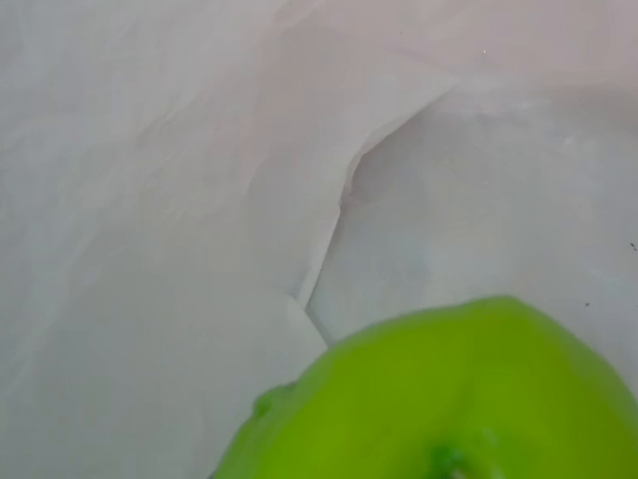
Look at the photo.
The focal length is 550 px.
depth at the surface at column 199, row 451: 25.9 cm
depth at the surface at column 452, row 415: 6.9 cm
depth at the surface at column 491, row 134: 32.4 cm
depth at the surface at column 98, row 436: 28.4 cm
depth at the surface at column 630, row 477: 6.7 cm
